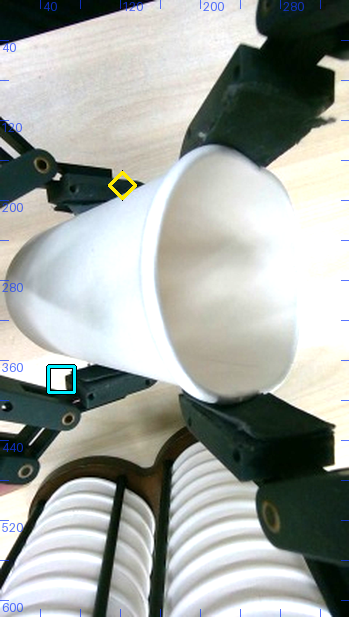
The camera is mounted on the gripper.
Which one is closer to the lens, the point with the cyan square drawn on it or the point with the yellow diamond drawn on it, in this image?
point with the yellow diamond drawn on it
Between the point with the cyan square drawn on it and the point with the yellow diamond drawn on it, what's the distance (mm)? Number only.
162
